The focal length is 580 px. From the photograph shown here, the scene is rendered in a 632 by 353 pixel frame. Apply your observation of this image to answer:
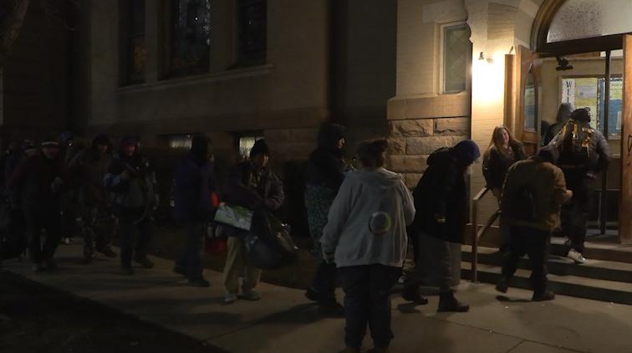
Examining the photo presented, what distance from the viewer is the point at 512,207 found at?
5.97 meters

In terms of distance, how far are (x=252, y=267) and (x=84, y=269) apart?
116 inches

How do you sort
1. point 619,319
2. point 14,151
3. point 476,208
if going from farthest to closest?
1. point 14,151
2. point 476,208
3. point 619,319

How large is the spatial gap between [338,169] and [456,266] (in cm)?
146

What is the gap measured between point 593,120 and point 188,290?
7406 mm

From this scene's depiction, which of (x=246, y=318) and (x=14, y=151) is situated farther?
(x=14, y=151)

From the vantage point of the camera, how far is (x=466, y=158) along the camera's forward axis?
17.5 feet

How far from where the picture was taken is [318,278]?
222 inches

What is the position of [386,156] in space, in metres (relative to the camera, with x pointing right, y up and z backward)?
(0.57, 0.16, -4.65)

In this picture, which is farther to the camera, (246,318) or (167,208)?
(167,208)

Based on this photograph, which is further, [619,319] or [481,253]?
[481,253]

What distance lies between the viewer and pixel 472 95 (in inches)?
309

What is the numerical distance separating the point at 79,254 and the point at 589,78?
29.4ft

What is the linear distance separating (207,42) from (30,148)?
5.72m

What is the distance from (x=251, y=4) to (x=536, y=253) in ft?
26.8

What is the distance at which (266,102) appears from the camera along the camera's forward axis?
11055mm

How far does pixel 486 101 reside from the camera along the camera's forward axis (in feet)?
25.3

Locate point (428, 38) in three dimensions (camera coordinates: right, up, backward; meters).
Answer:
(1.61, 1.98, -8.33)

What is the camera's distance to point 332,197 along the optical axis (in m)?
5.40

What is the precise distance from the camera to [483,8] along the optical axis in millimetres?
7718

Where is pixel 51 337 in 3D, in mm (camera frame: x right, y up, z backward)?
(-2257, -1374, -4973)

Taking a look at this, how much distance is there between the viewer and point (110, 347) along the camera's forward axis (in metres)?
4.74

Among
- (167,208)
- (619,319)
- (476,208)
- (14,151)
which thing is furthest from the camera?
(167,208)
